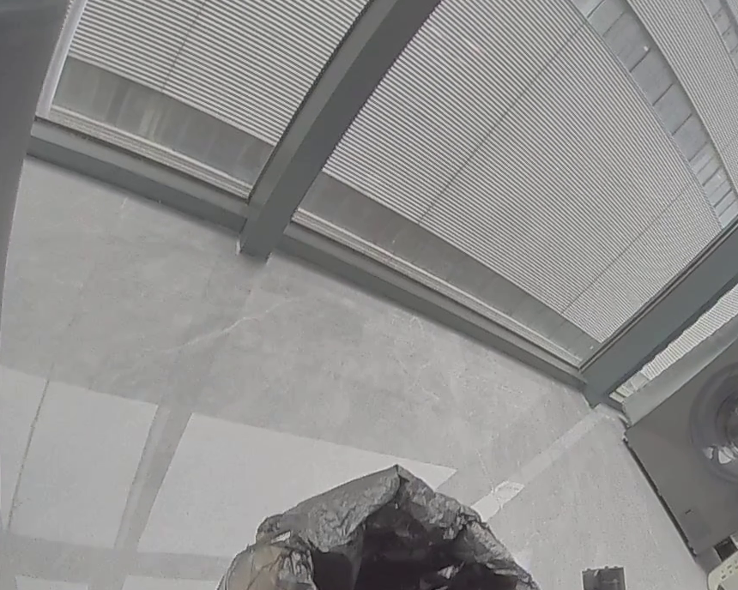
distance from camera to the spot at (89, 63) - 31 in
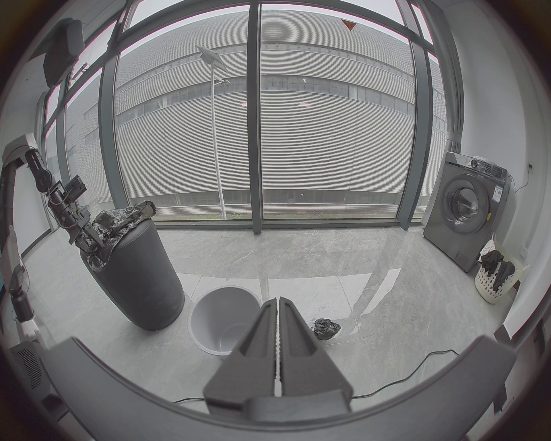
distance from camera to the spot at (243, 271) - 9 in
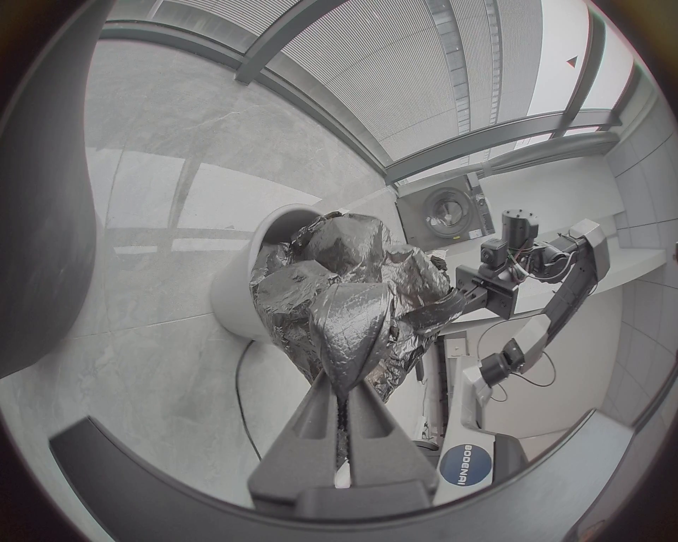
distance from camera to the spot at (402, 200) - 67 in
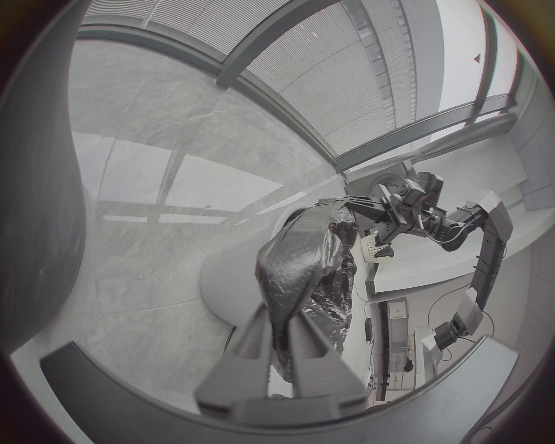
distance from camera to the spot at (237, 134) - 19 in
